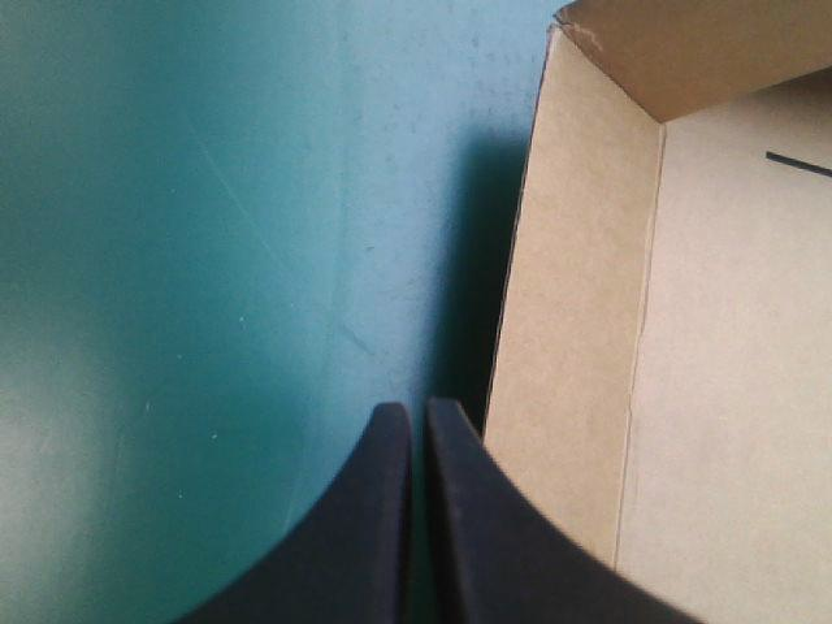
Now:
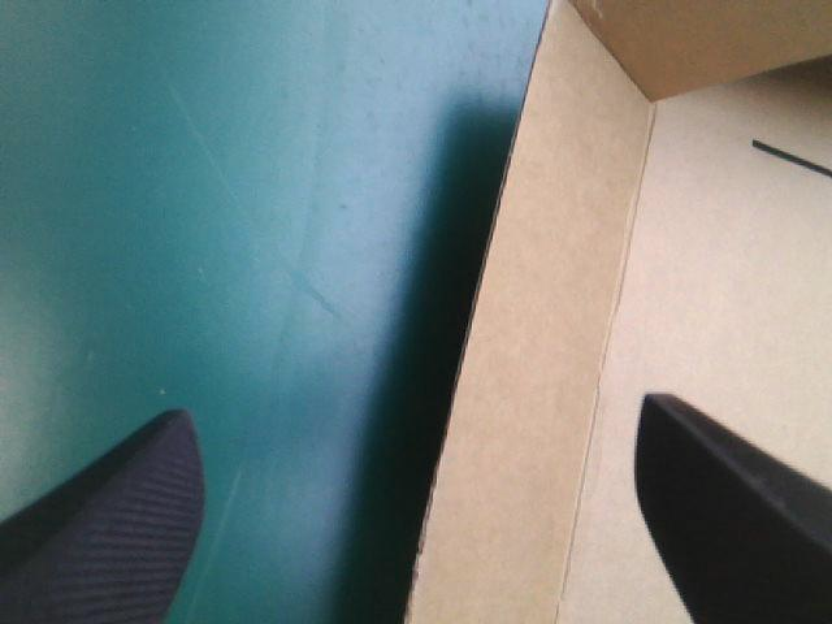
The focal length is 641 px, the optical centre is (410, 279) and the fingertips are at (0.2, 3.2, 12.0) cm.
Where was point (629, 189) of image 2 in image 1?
[645, 210]
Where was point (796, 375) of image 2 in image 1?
[829, 385]
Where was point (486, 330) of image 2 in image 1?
[511, 361]
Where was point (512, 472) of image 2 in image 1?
[549, 498]
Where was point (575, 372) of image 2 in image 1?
[604, 395]
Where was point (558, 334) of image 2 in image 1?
[584, 359]
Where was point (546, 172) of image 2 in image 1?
[559, 203]
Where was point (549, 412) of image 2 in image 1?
[581, 437]
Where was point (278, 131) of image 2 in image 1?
[304, 182]
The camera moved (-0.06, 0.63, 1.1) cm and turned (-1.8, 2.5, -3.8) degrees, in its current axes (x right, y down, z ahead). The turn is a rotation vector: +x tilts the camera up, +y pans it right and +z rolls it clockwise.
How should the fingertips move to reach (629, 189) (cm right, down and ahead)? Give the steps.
Same point in image 1: (645, 210)
Lens distortion: small
Corrected for the turn = (645, 210) rotated by (1.8, -2.5, 3.8) degrees = (619, 205)
Disparity in y = 205 - 189 = 16 px
Pixels from centre = 205 - 279 = -74 px
Depth = (focal length * move down - pixels from centre * move ahead) / disparity = (641 * 0.63 - (-74) * 1.1) / 16 = (403.83 - (-81.4)) / 16 = 485.23 / 16 = 30.3 cm
Right of the camera = (x - centre x) * depth / focal length = (629 - 410) * 30.3 / 641 = 10.4 cm
Down from the camera = (y - centre y) * depth / focal length = (189 - 279) * 30.3 / 641 = -4.3 cm
Offset = (right, down, depth) - fingertips = (10.4, -4.3, 30.3) - (0.2, 3.2, 12.0) = (10.2, -7.5, 18.3) cm
Between the fingers? no
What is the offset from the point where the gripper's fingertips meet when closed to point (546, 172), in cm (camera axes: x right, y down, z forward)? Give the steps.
Same point in image 1: (559, 203)
Lens distortion: small
Corrected for the turn = (559, 203) rotated by (1.8, -2.5, 3.8) degrees = (536, 192)
Disparity in y = 192 - 172 = 20 px
Pixels from centre = 192 - 279 = -87 px
Depth = (focal length * move down - pixels from centre * move ahead) / disparity = (641 * 0.63 - (-87) * 1.1) / 20 = (403.83 - (-95.7)) / 20 = 499.53 / 20 = 25.0 cm
Right of the camera = (x - centre x) * depth / focal length = (546 - 410) * 25.0 / 641 = 5.3 cm
Down from the camera = (y - centre y) * depth / focal length = (172 - 279) * 25.0 / 641 = -4.2 cm
Offset = (right, down, depth) - fingertips = (5.3, -4.2, 25.0) - (0.2, 3.2, 12.0) = (5.1, -7.4, 13.0) cm
Between the fingers? no
